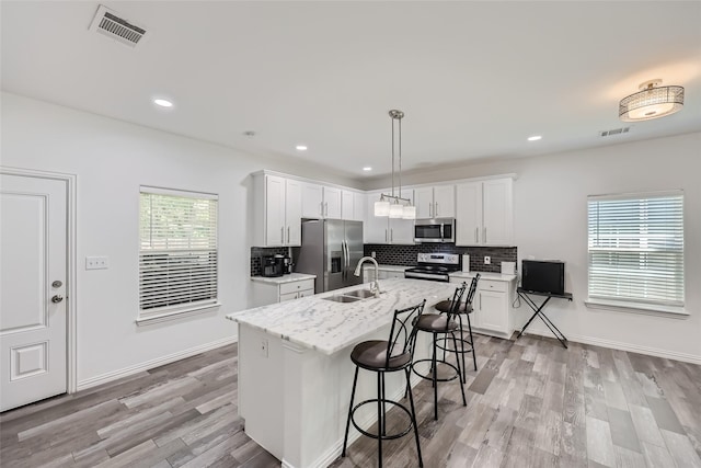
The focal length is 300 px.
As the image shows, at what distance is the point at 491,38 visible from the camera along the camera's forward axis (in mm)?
1839

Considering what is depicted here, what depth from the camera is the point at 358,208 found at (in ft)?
19.1

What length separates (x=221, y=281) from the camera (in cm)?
402

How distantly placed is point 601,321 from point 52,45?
6.21 metres

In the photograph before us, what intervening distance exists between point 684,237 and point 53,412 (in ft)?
22.2

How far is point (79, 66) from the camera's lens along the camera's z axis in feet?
7.07

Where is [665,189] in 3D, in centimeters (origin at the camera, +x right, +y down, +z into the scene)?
(385, -55, 363)

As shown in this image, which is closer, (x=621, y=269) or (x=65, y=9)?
(x=65, y=9)

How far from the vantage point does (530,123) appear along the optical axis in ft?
10.5

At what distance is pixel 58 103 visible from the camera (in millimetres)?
2729

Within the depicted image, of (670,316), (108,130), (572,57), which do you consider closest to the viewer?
(572,57)

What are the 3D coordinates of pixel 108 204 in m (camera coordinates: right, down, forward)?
(-2.50, -0.31, 3.07)

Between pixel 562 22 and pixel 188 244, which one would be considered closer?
pixel 562 22

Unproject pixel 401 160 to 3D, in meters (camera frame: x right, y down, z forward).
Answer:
(0.82, -1.18, 4.78)

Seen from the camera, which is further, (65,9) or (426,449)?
(426,449)

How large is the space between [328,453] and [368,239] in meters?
4.23

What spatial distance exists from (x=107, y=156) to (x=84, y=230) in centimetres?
79

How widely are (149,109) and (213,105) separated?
0.64 m

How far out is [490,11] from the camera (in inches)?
63.3

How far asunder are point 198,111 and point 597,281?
17.5 feet

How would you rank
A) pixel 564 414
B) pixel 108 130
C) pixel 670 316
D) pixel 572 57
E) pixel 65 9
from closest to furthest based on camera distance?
pixel 65 9 → pixel 572 57 → pixel 564 414 → pixel 108 130 → pixel 670 316

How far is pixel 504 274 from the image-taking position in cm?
452

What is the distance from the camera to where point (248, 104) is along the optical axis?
2.79m
